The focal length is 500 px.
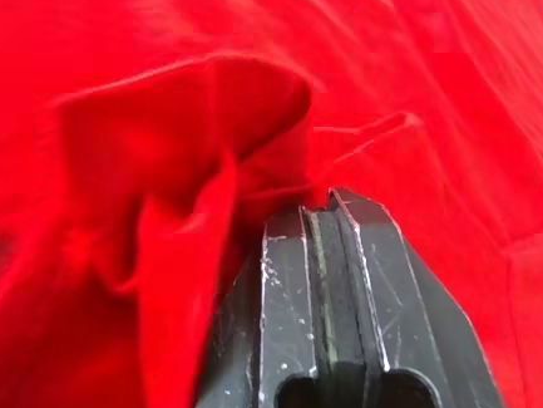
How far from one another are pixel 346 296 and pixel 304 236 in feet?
0.038

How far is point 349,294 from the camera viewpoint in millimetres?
64

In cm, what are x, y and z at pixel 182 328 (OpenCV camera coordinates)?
(-1.1, 1.6, 6.4)

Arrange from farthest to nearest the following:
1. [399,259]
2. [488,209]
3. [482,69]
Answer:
[482,69] → [488,209] → [399,259]

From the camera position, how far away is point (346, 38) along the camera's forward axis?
0.182 meters

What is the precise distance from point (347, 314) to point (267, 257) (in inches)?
0.52

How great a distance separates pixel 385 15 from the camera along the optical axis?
20.8 centimetres

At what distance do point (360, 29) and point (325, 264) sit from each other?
14.9 cm

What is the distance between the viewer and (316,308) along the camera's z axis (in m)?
0.062

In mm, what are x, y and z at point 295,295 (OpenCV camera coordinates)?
(3, 11, 63)

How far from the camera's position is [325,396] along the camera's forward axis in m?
0.057

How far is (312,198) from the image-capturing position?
0.295ft

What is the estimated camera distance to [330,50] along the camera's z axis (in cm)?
17.1

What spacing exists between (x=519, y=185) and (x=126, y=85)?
0.177 metres

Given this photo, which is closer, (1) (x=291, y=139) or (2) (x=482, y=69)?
(1) (x=291, y=139)

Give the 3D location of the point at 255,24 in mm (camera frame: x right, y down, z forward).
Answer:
(-5, -56, 153)

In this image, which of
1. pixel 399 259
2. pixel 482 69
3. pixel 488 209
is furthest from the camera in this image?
pixel 482 69

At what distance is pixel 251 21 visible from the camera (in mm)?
153

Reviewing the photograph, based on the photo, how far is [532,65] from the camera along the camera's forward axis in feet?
0.917

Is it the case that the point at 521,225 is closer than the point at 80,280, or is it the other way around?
the point at 80,280

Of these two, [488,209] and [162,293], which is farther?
[488,209]

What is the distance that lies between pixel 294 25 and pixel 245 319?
128 millimetres
